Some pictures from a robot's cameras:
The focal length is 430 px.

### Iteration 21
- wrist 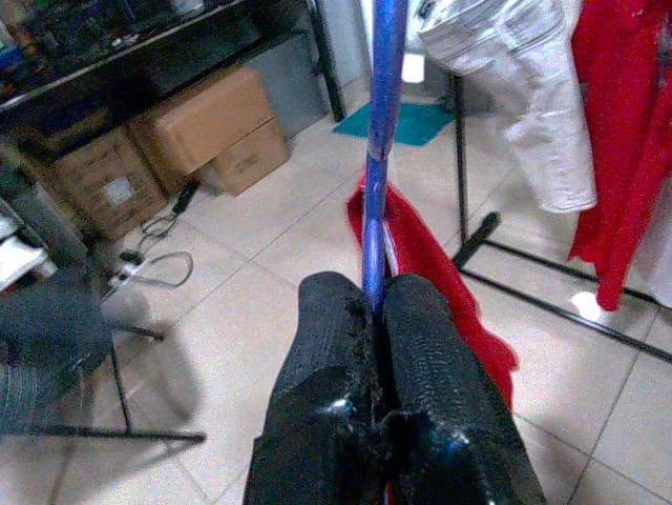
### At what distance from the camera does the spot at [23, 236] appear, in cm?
Approx. 127 cm

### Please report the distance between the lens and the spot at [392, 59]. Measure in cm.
Approx. 7 cm

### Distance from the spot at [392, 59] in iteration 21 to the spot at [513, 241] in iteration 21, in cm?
Approx. 111 cm

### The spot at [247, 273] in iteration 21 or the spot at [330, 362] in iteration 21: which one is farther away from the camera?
The spot at [247, 273] in iteration 21


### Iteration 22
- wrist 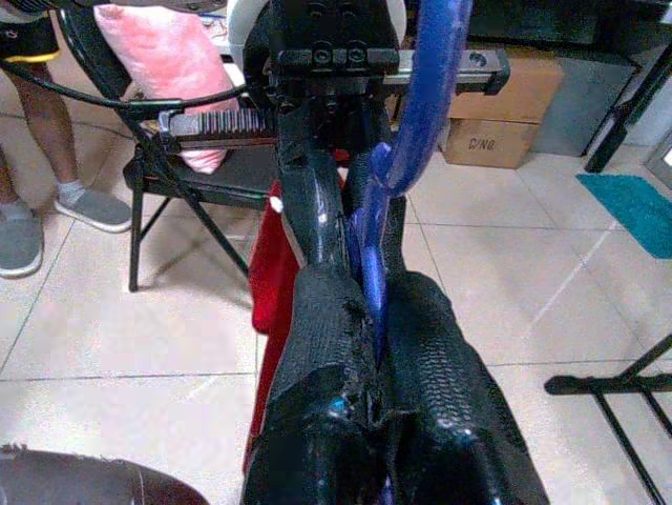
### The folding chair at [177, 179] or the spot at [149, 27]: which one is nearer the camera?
The spot at [149, 27]

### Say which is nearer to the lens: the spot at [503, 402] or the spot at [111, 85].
The spot at [503, 402]

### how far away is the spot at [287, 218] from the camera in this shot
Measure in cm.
Approx. 12 cm

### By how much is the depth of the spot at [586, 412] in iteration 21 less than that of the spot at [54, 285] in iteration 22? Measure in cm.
24 cm

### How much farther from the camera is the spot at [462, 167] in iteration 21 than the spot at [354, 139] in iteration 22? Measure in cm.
79 cm

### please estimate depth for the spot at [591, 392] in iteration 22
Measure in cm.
Approx. 92 cm

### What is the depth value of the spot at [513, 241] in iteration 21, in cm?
Approx. 108 cm

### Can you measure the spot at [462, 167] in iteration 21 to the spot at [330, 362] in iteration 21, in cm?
Approx. 93 cm

